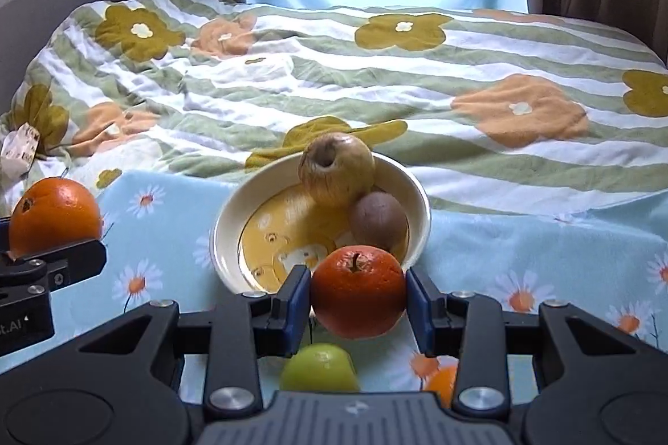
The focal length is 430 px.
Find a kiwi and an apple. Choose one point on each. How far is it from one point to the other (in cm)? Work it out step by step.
Kiwi: at (377, 216), depth ≈ 35.6 cm
Apple: at (320, 368), depth ≈ 25.2 cm
Gap across the image ≈ 9.8 cm
Depth gap = 35.6 - 25.2 = 10.4 cm
Total distance = sqrt(gap across the image^2 + depth gap^2) = sqrt(9.8^2 + 10.4^2) = 14.3 cm
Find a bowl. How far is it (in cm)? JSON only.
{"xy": [275, 188], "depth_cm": 43.7}
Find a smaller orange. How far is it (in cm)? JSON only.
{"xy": [436, 381], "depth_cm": 24.5}
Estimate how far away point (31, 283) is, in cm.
11.5
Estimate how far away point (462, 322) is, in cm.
9.5
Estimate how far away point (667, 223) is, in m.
0.34
